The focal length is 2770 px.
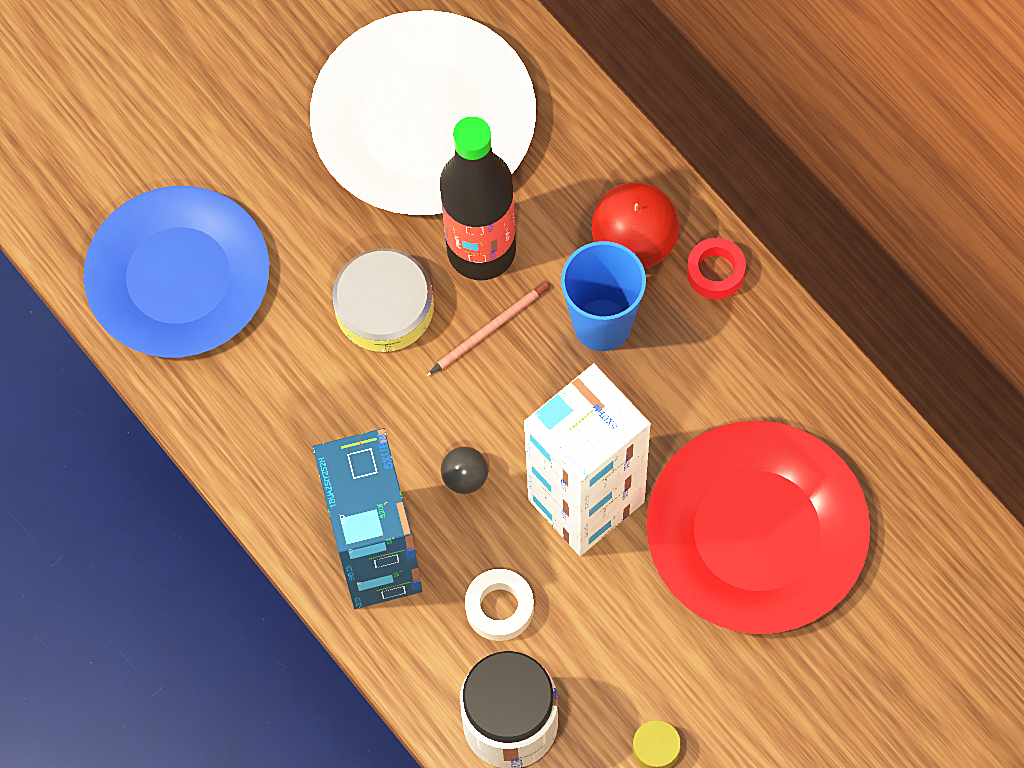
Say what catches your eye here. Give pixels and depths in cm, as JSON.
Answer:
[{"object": "cylinder", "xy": [656, 745], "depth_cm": 222.7}, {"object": "ball", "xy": [464, 470], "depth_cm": 229.4}]

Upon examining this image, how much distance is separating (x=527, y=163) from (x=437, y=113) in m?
0.09

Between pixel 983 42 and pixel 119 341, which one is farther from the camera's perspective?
pixel 119 341

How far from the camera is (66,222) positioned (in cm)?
242.2

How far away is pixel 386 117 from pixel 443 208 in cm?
18.2

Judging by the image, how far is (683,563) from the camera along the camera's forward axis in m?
2.29

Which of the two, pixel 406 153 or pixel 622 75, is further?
pixel 622 75

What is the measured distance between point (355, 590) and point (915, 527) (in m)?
0.47

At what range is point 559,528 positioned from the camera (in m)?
2.30

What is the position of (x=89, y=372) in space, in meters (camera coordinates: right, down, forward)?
(-0.472, -0.013, 3.096)

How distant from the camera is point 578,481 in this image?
6.971 feet

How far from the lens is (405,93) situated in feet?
8.05

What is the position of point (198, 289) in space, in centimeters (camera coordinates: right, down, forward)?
(-27.0, -8.2, 239.3)

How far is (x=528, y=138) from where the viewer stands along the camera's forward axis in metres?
2.42

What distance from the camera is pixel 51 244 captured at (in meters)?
2.42

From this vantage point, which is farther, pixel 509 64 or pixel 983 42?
pixel 509 64

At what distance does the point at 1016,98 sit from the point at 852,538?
1.279ft

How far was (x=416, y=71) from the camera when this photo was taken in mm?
2461
